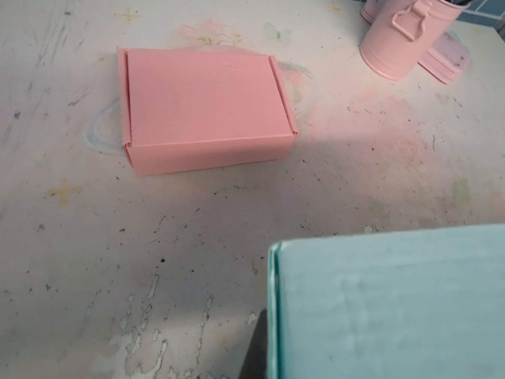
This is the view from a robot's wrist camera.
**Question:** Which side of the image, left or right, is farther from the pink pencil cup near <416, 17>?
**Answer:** left

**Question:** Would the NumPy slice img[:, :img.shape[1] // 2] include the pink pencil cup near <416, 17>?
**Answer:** no

